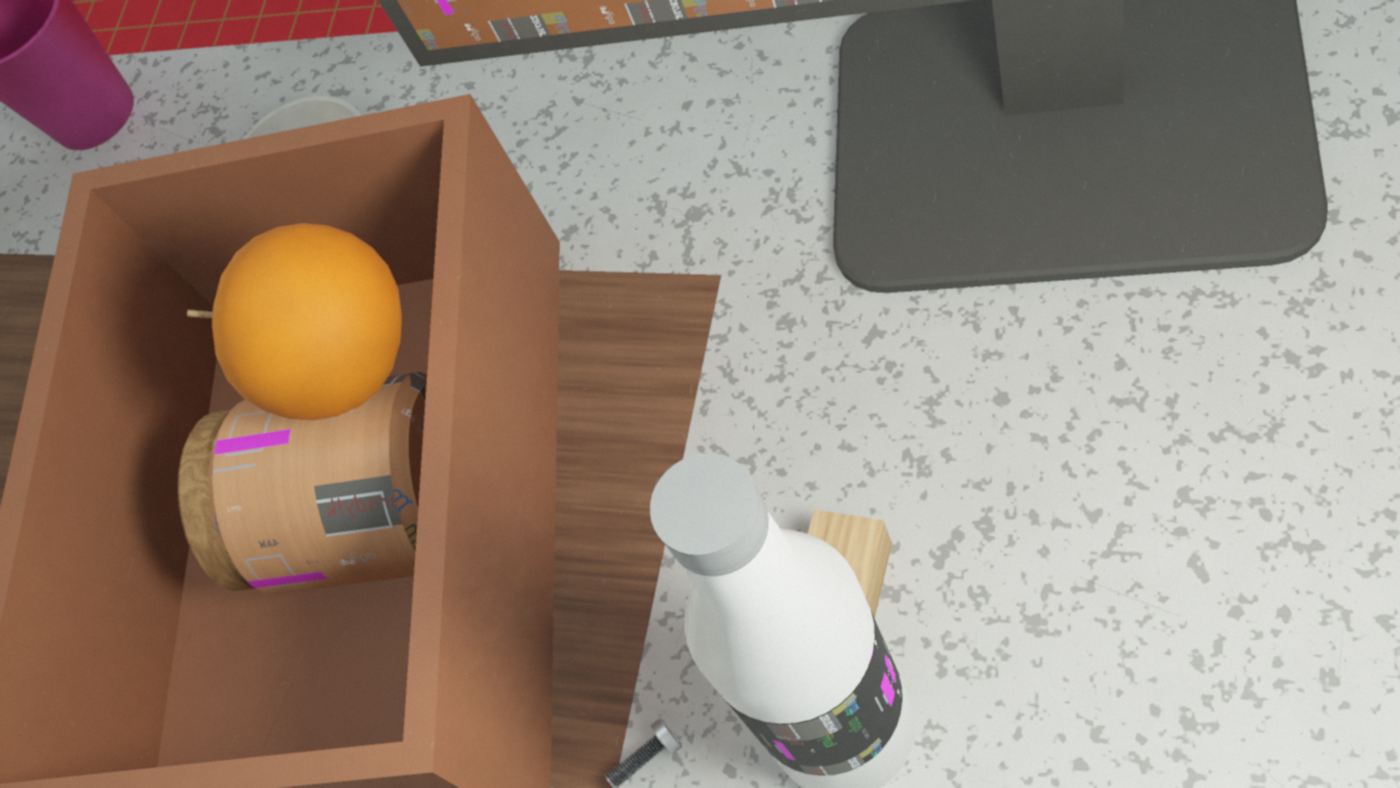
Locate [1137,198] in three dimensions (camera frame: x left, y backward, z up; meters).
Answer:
(-0.199, -0.664, 0.089)

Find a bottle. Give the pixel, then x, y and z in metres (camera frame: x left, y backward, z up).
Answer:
(783,631), at (-0.025, -0.443, -0.072)

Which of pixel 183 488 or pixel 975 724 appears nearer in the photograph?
pixel 975 724

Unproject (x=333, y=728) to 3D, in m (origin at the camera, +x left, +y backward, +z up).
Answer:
(0.163, -0.650, -0.149)

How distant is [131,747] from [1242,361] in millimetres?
515

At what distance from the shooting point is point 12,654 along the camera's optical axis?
0.581 m

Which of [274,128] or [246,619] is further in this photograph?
[274,128]

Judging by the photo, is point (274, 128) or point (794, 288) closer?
point (794, 288)

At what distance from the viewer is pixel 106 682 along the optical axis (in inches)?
25.07

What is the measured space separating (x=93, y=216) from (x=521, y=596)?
27.3 centimetres

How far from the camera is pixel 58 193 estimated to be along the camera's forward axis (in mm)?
859

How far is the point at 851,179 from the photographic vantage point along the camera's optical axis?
70.9cm

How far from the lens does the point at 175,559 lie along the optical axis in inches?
27.63

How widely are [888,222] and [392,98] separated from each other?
12.13 inches

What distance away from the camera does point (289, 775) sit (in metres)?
0.516

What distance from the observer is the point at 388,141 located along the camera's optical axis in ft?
2.149

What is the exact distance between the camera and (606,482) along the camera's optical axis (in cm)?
67.7

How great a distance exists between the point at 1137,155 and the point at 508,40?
294mm
